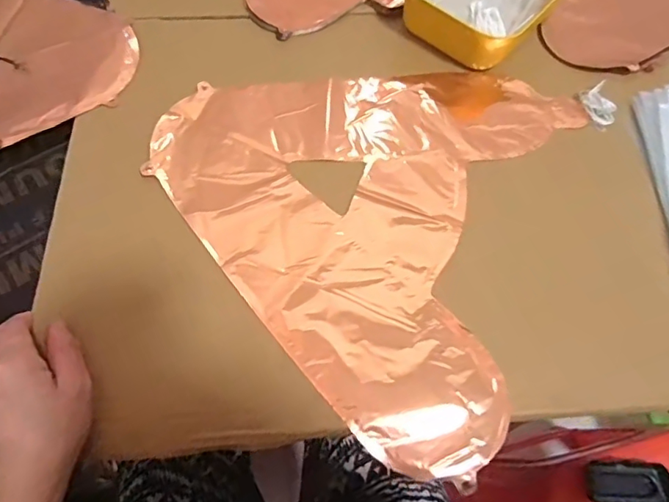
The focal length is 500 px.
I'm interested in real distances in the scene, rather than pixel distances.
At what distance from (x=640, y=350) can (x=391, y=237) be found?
257mm

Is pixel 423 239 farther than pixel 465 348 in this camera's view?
Yes

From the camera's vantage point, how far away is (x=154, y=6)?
527 millimetres

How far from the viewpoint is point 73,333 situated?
1.182 ft

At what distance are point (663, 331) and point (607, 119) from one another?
0.21 meters

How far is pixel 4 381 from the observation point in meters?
0.31

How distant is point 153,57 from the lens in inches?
19.80

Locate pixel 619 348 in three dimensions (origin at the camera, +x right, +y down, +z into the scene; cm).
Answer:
(26.6, 9.0, 49.6)

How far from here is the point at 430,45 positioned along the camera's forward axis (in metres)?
0.54

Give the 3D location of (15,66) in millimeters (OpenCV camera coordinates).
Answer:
(-344, -198, 498)

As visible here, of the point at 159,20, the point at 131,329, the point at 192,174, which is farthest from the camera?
the point at 159,20

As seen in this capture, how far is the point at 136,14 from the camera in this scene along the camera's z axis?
524 millimetres

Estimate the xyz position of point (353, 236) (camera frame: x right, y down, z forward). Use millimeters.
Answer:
(16, -13, 434)

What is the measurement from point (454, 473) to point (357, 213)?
21.1 centimetres

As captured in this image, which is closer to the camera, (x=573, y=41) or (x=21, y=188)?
(x=21, y=188)

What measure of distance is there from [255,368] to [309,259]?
97 millimetres

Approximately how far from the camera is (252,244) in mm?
418

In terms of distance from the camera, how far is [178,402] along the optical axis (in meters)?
0.35

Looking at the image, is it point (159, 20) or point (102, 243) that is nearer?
point (102, 243)

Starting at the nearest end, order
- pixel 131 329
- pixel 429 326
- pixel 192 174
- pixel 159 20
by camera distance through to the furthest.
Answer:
1. pixel 131 329
2. pixel 429 326
3. pixel 192 174
4. pixel 159 20

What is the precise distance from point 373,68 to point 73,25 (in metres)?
0.34

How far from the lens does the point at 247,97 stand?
1.615 feet

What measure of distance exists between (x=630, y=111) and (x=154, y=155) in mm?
482
